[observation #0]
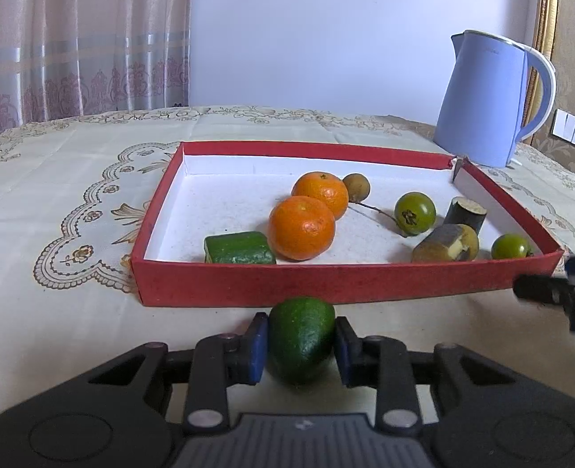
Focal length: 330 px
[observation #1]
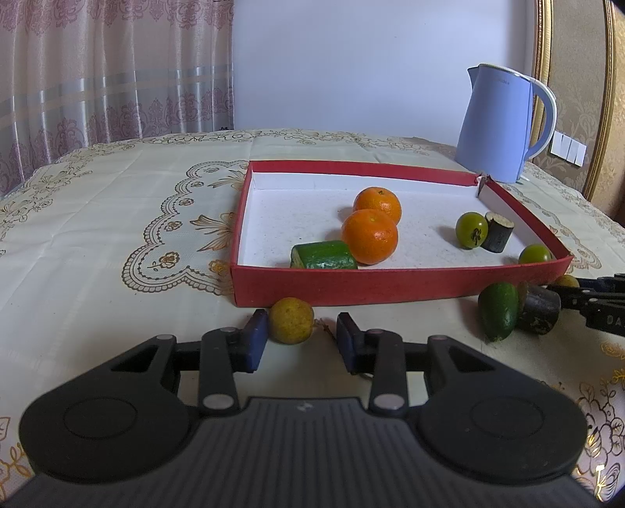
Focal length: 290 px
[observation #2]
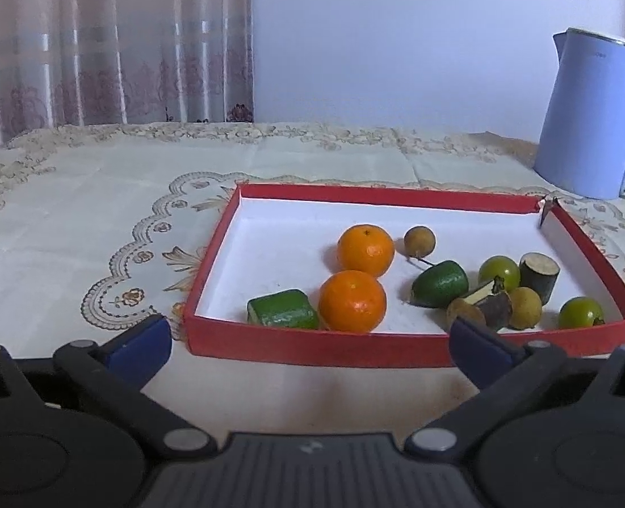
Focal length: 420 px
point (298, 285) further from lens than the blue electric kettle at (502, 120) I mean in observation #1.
No
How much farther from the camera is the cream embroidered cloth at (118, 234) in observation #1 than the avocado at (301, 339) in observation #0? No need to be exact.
0.11 m
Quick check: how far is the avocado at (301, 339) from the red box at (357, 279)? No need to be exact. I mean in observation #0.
0.06 m
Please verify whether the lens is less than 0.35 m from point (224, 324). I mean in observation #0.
Yes
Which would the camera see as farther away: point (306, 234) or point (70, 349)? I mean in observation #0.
Point (306, 234)
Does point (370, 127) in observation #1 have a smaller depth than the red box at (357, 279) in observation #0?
No
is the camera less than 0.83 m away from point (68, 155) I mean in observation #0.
Yes
